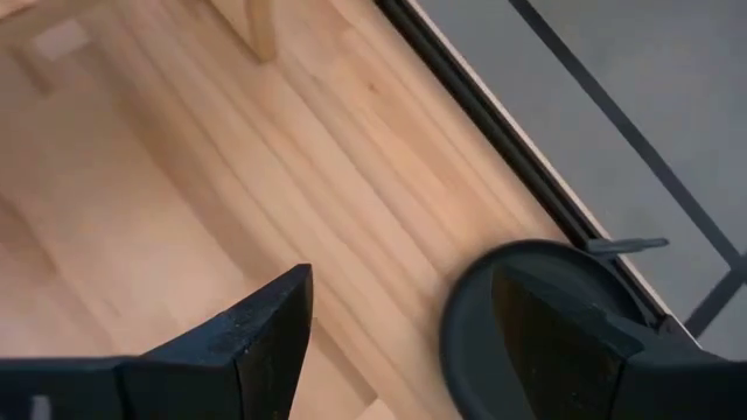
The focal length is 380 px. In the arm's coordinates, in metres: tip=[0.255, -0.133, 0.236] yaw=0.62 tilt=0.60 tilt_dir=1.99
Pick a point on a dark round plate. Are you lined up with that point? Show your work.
Dark round plate: pixel (481, 378)
Where the gripper would land if lowered straight down: (344, 292)
Error right in the image ≈ 0.125 m
Error up in the image ≈ -0.077 m
Image right, in the arm's axes = (cos(yaw), sin(yaw)) = (cos(0.62), sin(0.62)) = (0.814, 0.581)
Image up, in the arm's axes = (-sin(yaw), cos(yaw)) = (-0.581, 0.814)
Move = error right * image right + error up * image up = 0.125 * (0.814, 0.581) + (-0.077) * (-0.581, 0.814) = (0.146, 0.010) m
Goal = tip + move = (0.255, -0.133) + (0.146, 0.010) = (0.401, -0.123) m
Distance to move = sqrt(0.146^2 + 0.010^2) = 0.146 m
Lined up (within 0.02 m)? 0.146 >= 0.02, so no
